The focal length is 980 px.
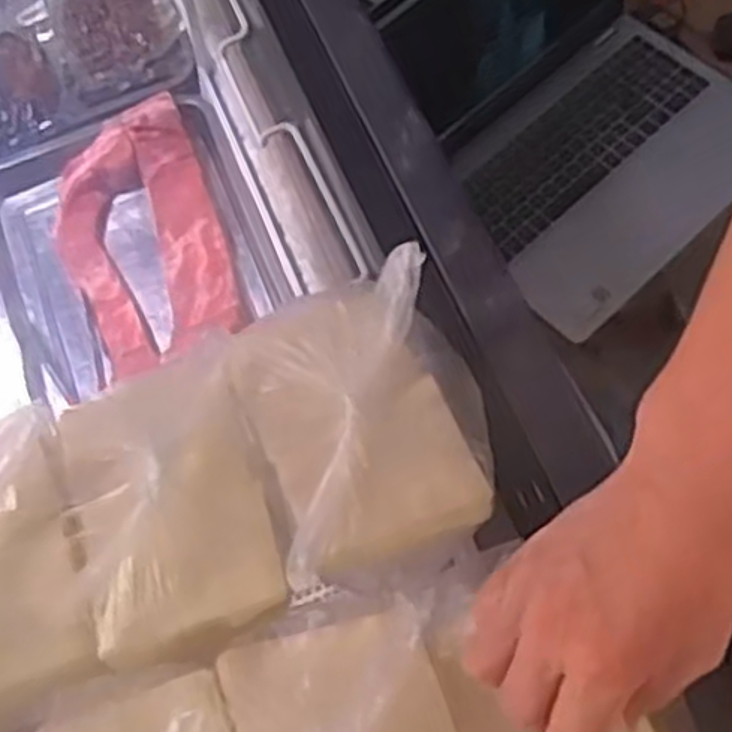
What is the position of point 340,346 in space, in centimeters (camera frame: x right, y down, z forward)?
(-1.5, -1.2, 58.4)

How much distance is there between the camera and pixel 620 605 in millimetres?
415

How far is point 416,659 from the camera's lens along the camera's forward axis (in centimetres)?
50.0

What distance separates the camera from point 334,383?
0.571 meters

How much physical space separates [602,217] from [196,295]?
1.456 feet

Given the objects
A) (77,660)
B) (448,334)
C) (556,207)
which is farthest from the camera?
(556,207)

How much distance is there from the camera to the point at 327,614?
1.759ft

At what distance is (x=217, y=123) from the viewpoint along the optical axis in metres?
1.110

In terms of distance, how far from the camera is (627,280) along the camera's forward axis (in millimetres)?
1031

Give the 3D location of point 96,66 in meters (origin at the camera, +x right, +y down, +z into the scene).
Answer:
(-0.318, -0.354, 1.140)

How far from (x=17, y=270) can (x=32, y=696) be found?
64.2 centimetres

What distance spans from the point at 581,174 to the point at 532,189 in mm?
58

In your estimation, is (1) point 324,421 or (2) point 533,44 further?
(2) point 533,44

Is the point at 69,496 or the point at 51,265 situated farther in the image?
the point at 51,265

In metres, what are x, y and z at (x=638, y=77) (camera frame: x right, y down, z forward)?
(0.317, -0.337, 1.150)

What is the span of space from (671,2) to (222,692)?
1029 mm

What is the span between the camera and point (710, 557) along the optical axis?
41.5cm

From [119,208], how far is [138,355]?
21.9 centimetres

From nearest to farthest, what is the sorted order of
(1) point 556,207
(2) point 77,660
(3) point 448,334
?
(2) point 77,660, (3) point 448,334, (1) point 556,207

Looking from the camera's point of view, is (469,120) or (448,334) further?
(469,120)

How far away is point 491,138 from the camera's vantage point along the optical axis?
1.121 metres

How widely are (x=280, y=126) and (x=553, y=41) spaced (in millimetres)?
442

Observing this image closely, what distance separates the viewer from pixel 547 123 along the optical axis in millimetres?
1133
